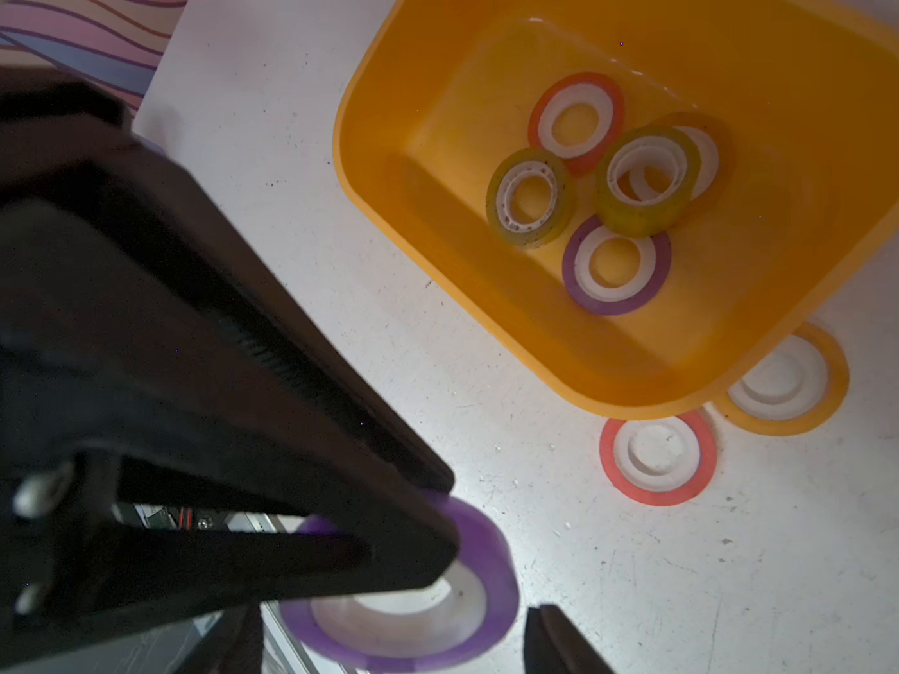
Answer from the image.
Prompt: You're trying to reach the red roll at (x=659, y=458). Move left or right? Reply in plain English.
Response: The red roll at (x=659, y=458) lies to the gripper's right.

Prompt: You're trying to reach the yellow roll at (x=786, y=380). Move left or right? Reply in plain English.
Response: The yellow roll at (x=786, y=380) lies to the gripper's right.

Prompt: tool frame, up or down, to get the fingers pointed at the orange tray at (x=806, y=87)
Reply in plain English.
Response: To aim directly at the orange tray at (x=806, y=87), the end effector must shift, in its own frame, up.

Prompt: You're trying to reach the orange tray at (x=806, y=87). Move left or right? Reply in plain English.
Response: The orange tray at (x=806, y=87) lies to the gripper's right.

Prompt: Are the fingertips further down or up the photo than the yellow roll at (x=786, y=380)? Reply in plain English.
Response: In the photo, the fingertips appear further down.

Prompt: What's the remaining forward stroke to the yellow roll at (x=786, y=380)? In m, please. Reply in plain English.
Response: Along the tool axis, the yellow roll at (x=786, y=380) sits beyond the tool tip by 0.131 meters.

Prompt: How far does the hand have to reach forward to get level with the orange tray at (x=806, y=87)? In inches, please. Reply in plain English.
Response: Ignoring sideways offset, the orange tray at (x=806, y=87) is ahead of the fingertips along the gripper's axis by 6.1 inches.

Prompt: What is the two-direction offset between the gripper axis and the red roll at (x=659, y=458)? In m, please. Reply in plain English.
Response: The sideways and vertical offset from the gripper's axis to the red roll at (x=659, y=458) is 0.137 meters right and 0.051 meters down.

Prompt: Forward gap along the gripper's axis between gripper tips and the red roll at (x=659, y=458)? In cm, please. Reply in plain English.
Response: The along-axis distance from the fingertips to the red roll at (x=659, y=458) works out to 13.2 centimeters.

